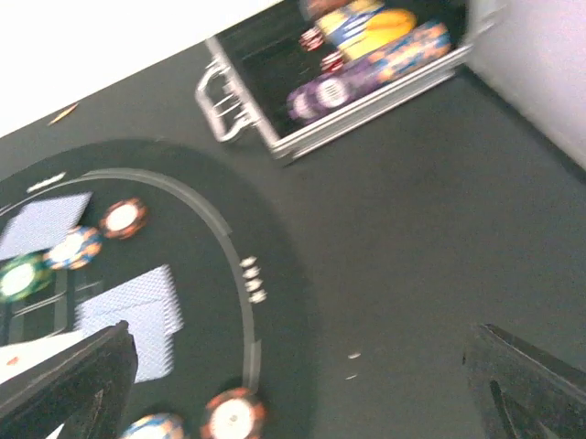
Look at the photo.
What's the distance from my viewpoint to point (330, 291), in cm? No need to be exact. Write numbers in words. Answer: Twenty-eight centimetres
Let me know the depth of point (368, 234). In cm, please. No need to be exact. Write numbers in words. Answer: Twenty-nine centimetres
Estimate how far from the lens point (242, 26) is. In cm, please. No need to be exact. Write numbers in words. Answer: Forty-two centimetres
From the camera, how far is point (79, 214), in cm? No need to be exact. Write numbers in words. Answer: Thirty-six centimetres
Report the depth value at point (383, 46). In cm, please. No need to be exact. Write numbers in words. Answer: Thirty-four centimetres
